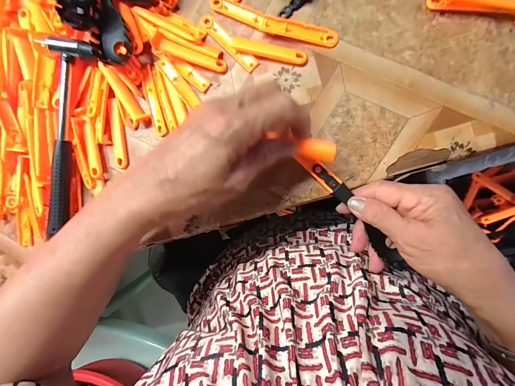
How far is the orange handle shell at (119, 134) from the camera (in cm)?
28.7
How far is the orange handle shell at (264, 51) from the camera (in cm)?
26.1
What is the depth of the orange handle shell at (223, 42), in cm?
26.7
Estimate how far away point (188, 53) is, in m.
0.263
